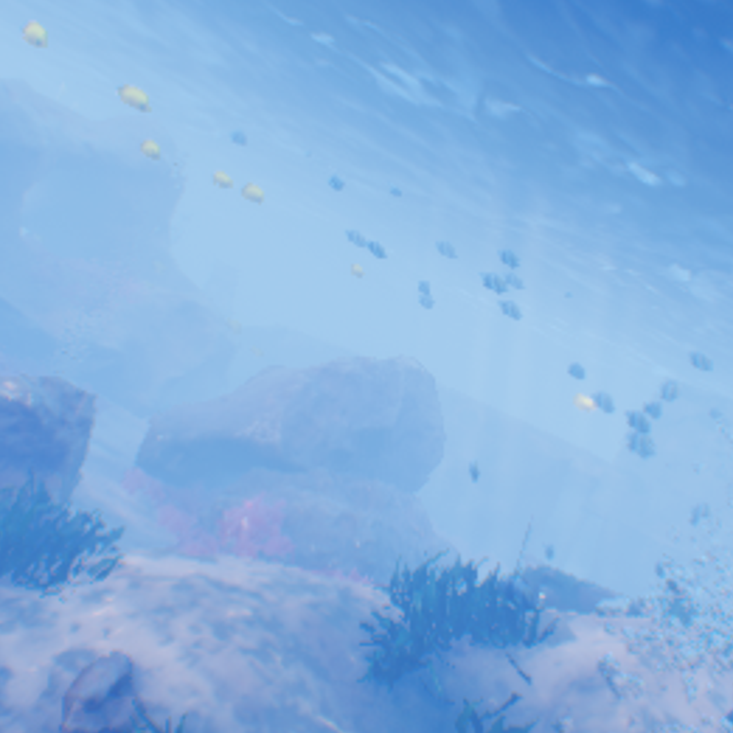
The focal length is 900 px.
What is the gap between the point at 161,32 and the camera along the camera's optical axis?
31915 millimetres

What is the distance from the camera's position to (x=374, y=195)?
142ft

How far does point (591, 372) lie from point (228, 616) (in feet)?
221

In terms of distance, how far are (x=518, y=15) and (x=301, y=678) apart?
1244cm

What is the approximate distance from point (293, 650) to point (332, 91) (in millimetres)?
20589

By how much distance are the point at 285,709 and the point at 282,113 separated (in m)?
28.0

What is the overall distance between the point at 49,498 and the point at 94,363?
17129 mm

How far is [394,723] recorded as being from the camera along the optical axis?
12.2m

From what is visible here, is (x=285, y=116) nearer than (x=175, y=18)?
No

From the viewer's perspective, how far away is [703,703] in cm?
1266

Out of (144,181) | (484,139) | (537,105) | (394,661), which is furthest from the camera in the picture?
(144,181)

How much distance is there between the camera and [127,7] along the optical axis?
30.7 m

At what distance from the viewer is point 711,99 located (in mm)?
16383

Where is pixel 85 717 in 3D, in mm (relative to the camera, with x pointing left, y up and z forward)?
(3052, -3801, 10439)

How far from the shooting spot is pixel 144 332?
33104mm

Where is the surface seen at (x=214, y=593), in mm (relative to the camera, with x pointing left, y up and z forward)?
(2049, -3069, 12824)

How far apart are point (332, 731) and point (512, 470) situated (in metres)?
28.5

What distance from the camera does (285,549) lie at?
1895 centimetres

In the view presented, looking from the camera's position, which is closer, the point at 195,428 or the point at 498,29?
the point at 498,29

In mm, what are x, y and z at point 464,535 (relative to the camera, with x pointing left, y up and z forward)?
(-4316, -7068, 39136)

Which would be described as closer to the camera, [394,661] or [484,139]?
[394,661]

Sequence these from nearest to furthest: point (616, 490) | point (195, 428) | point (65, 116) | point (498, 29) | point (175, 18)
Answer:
point (498, 29)
point (195, 428)
point (175, 18)
point (65, 116)
point (616, 490)

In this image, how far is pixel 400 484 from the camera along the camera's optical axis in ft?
93.3
